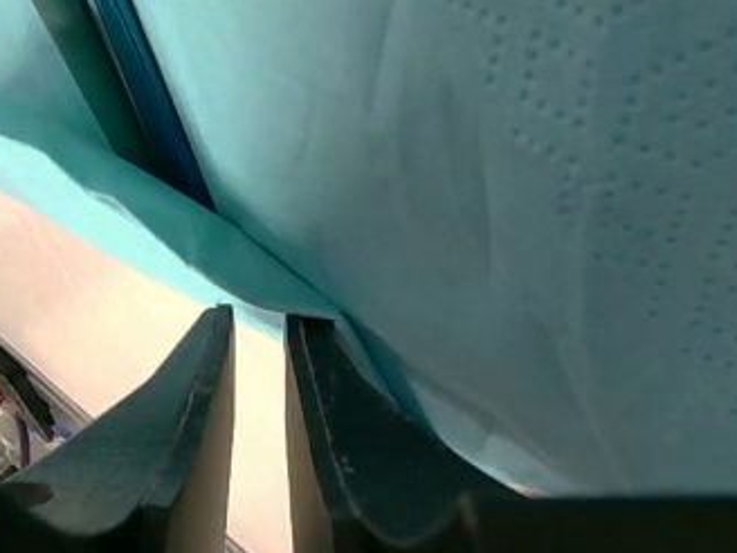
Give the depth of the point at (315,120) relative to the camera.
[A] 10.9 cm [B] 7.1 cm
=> A
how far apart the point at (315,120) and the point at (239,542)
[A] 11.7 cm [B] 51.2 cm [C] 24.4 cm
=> C
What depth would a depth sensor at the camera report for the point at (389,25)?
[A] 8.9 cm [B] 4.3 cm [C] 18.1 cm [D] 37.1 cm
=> A
